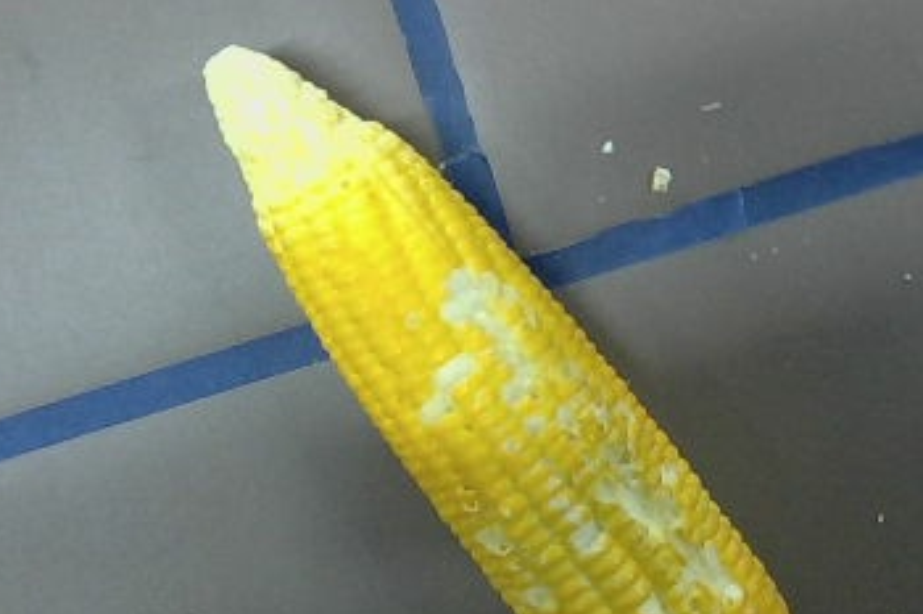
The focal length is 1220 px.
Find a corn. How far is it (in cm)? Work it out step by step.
Position in the image: (531, 446)
Edge pixels: (402, 459), (578, 329)
Apparent size = sqrt((578 - 402)**2 + (459 - 329)**2) = 219 px
Real size ~ 4.7 cm
Distance from the camera = focal length * real size / apparent size = 1220 * 4.7 / 219 = 26.2 cm
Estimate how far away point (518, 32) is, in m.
0.286
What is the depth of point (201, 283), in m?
0.294
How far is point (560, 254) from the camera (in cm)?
29.2
